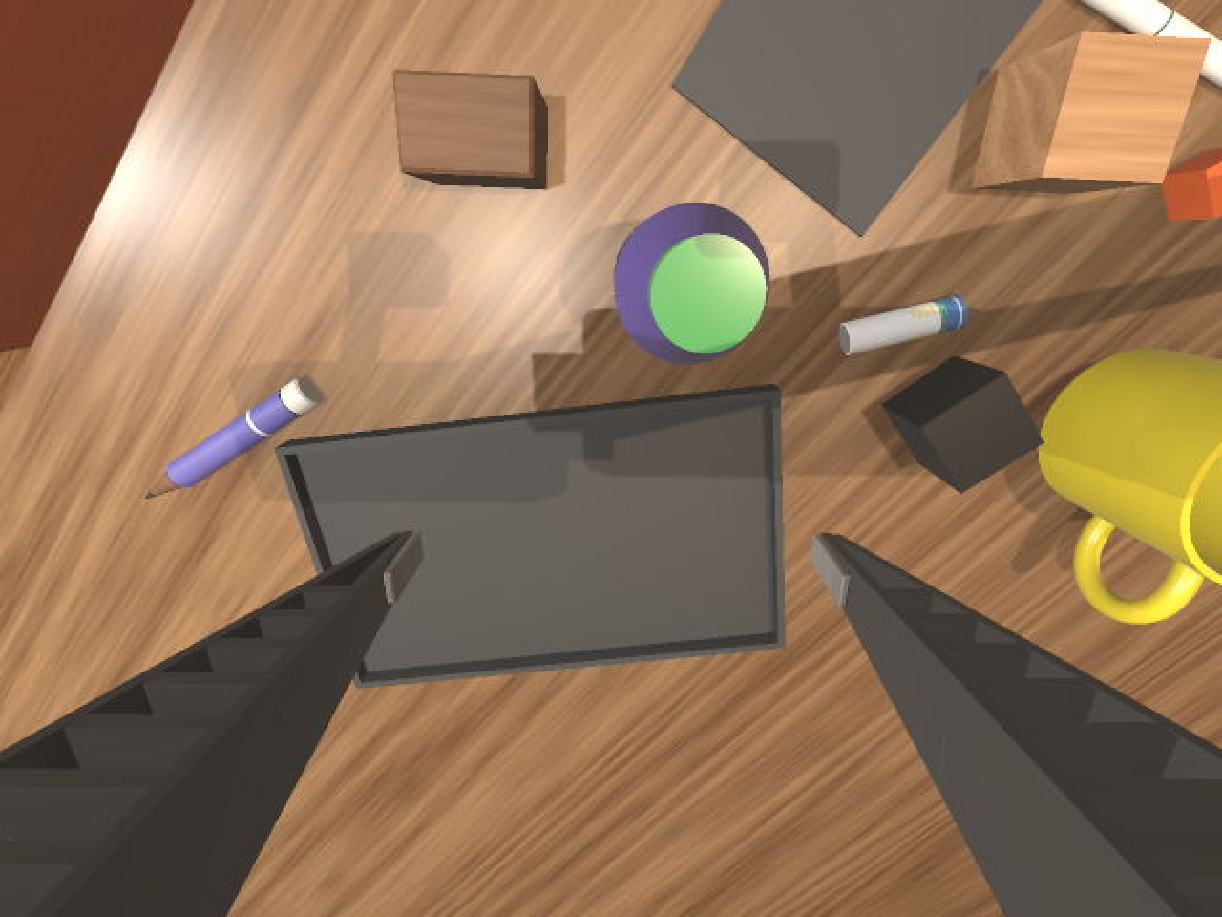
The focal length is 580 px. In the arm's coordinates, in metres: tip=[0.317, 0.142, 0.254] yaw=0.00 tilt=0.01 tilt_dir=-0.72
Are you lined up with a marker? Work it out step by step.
Marker: at (239, 436)
Going straight down, the gripper lands at: (614, 381)
Error right in the picture ≈ -0.173 m
Error up in the picture ≈ -0.023 m
Picture right, in the arm's axes = (cos(yaw), sin(yaw)) = (cos(0.00), sin(0.00)) = (1.000, 0.000)
Picture up, in the arm's axes = (-sin(yaw), cos(yaw)) = (0.000, 1.000)
Move = error right × picture right + error up × picture up = -0.173 × (1.000, 0.000) + (-0.023) × (0.000, 1.000) = (-0.173, -0.023) m
Target = tip + move = (0.317, 0.142) + (-0.173, -0.023) = (0.144, 0.119) m
Length of the move = √((-0.173)² + (-0.023)²) = 0.175 m
Lined up (within 0.02 m)? 0.175 ≥ 0.02, so no
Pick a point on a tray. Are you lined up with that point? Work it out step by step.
Tray: at (562, 533)
Going straight down, the gripper lands at: (614, 381)
Error right in the picture ≈ -0.026 m
Error up in the picture ≈ -0.079 m
Picture right, in the arm's axes = (cos(yaw), sin(yaw)) = (cos(0.00), sin(0.00)) = (1.000, 0.000)
Picture up, in the arm's axes = (-sin(yaw), cos(yaw)) = (0.000, 1.000)
Move = error right × picture right + error up × picture up = -0.026 × (1.000, 0.000) + (-0.079) × (0.000, 1.000) = (-0.026, -0.079) m
Target = tip + move = (0.317, 0.142) + (-0.026, -0.079) = (0.291, 0.063) m
Length of the move = √((-0.026)² + (-0.079)²) = 0.083 m
Lined up (within 0.02 m)? 0.083 ≥ 0.02, so no
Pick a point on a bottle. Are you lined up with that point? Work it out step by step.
Bottle: at (692, 283)
Going straight down, the gripper lands at: (614, 381)
Error right in the picture ≈ 0.019 m
Error up in the picture ≈ 0.051 m
Picture right, in the arm's axes = (cos(yaw), sin(yaw)) = (cos(0.00), sin(0.00)) = (1.000, 0.000)
Picture up, in the arm's axes = (-sin(yaw), cos(yaw)) = (0.000, 1.000)
Move = error right × picture right + error up × picture up = 0.019 × (1.000, 0.000) + 0.051 × (0.000, 1.000) = (0.019, 0.051) m
Target = tip + move = (0.317, 0.142) + (0.019, 0.051) = (0.336, 0.193) m
Length of the move = √(0.019² + 0.051²) = 0.054 m
Lined up (within 0.02 m)? 0.054 ≥ 0.02, so no
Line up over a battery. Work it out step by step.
Battery: at (904, 325)
Going straight down, the gripper lands at: (614, 381)
Error right in the picture ≈ 0.124 m
Error up in the picture ≈ 0.028 m
Picture right, in the arm's axes = (cos(yaw), sin(yaw)) = (cos(0.00), sin(0.00)) = (1.000, 0.000)
Picture up, in the arm's axes = (-sin(yaw), cos(yaw)) = (0.000, 1.000)
Move = error right × picture right + error up × picture up = 0.124 × (1.000, 0.000) + 0.028 × (0.000, 1.000) = (0.124, 0.028) m
Target = tip + move = (0.317, 0.142) + (0.124, 0.028) = (0.441, 0.170) m
Length of the move = √(0.124² + 0.028²) = 0.127 m
Lined up before the move (within 0.02 m)? 0.127 ≥ 0.02, so no
